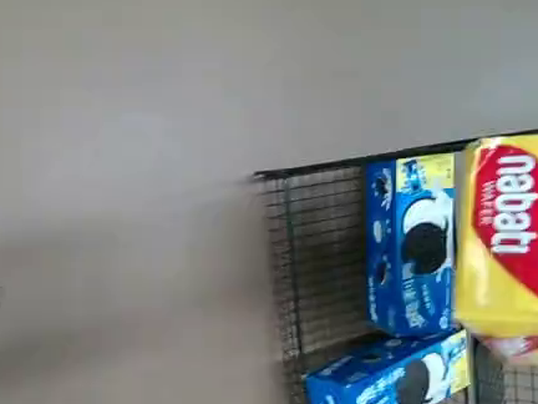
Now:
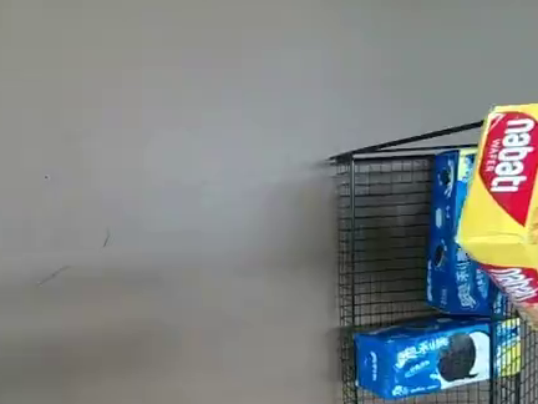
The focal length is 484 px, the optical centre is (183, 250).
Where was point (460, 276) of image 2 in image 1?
[406, 295]
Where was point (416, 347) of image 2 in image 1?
[375, 385]
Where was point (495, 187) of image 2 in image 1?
[497, 246]
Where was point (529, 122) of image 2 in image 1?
[528, 160]
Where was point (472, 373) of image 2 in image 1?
[428, 398]
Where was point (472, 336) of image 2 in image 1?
[425, 359]
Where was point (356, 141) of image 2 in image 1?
[283, 158]
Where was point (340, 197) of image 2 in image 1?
[273, 217]
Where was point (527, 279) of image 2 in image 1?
[528, 341]
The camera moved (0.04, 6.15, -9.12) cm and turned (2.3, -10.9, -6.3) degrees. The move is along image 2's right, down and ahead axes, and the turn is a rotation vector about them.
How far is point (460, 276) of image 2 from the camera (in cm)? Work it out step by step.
In image 1: (406, 295)
Lens distortion: small
With the camera's turn undone = (406, 295) rotated by (-2.3, 10.9, 6.3) degrees = (523, 354)
Shift in y = 354 - 276 = 78 px
Pixels from centre = 354 - 250 = 104 px
Depth = (focal length * move down - pixels from centre * move ahead) / shift = (484 * 6.15 - 104 * (-9.12)) / 78 = (2976.6 - (-948.48)) / 78 = 3925.08 / 78 = 50.3 cm
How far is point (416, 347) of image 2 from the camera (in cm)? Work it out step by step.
In image 1: (375, 385)
Lens distortion: small
With the camera's turn undone = (375, 385) rotated by (-2.3, 10.9, 6.3) degrees = (475, 449)
Shift in y = 449 - 347 = 102 px
Pixels from centre = 449 - 250 = 199 px
Depth = (focal length * move down - pixels from centre * move ahead) / shift = (484 * 6.15 - 199 * (-9.12)) / 102 = (2976.6 - (-1814.88)) / 102 = 4791.48 / 102 = 47.0 cm
